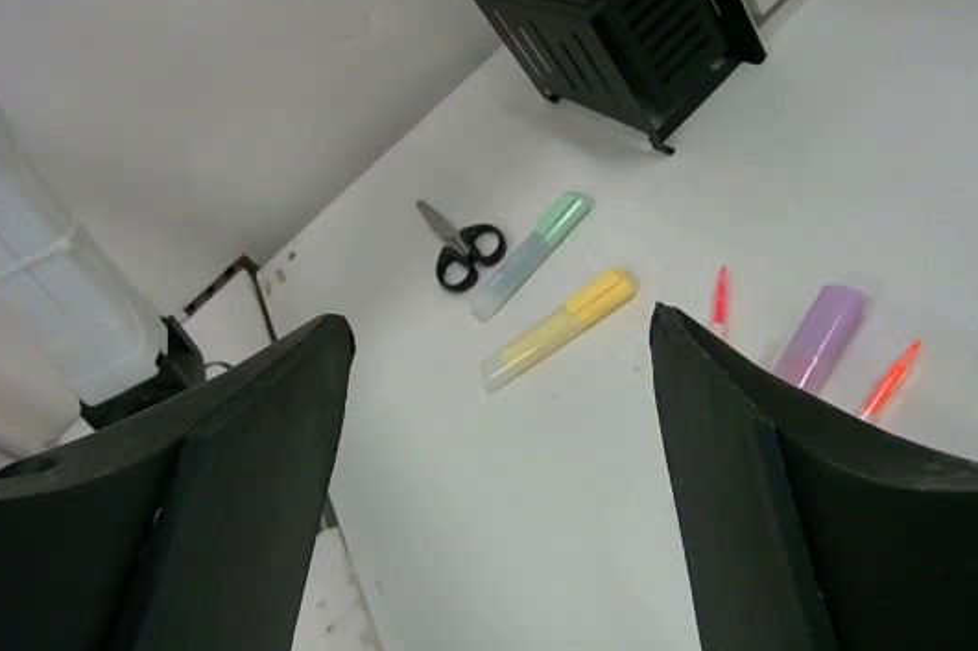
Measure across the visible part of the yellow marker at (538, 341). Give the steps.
Actual span ≈ 12.0 cm
Edges: (483, 381), (631, 276)
Apparent span = √((631 - 483)² + (381 - 276)²) = 181 px
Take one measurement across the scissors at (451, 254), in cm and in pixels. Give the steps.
Actual span ≈ 5.2 cm
Edges: (441, 286), (460, 228)
Apparent span = √((460 - 441)² + (286 - 228)²) = 61 px
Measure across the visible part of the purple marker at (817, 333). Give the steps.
Actual span ≈ 2.3 cm
Edges: (801, 324), (843, 348)
Apparent span = √((843 - 801)² + (348 - 324)²) = 48 px
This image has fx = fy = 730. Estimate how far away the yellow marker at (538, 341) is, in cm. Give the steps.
Distance = focal length · actual span / apparent span = 730 · 12.0 / 181 = 48.4 cm
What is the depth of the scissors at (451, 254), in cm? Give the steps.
Distance = focal length · actual span / apparent span = 730 · 5.2 / 61 = 62.2 cm
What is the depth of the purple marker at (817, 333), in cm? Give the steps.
Distance = focal length · actual span / apparent span = 730 · 2.3 / 48 = 35.0 cm
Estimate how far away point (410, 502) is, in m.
0.47
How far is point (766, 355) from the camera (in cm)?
39.3
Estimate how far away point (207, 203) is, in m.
0.78
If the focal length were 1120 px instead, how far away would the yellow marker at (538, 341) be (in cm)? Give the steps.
Distance = focal length · actual span / apparent span = 1120 · 12.0 / 181 = 74.3 cm
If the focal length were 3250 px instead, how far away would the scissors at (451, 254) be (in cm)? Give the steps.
Distance = focal length · actual span / apparent span = 3250 · 5.2 / 61 = 277.0 cm
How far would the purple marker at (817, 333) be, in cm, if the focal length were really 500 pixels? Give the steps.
Distance = focal length · actual span / apparent span = 500 · 2.3 / 48 = 24.0 cm
